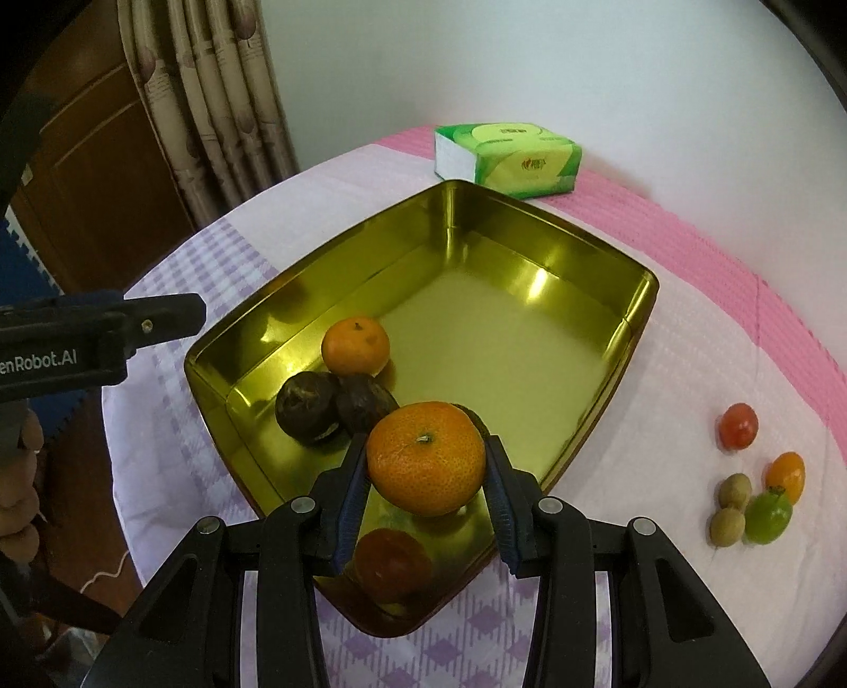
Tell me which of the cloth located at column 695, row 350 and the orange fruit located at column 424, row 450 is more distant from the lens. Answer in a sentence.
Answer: For the cloth located at column 695, row 350 versus the orange fruit located at column 424, row 450, the deeper object is the cloth.
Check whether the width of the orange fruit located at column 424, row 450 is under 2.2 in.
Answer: Yes
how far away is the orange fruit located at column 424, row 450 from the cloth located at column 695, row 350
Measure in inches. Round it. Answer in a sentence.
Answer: Taking depth into account, the cloth located at column 695, row 350 and the orange fruit located at column 424, row 450 are 9 in apart.
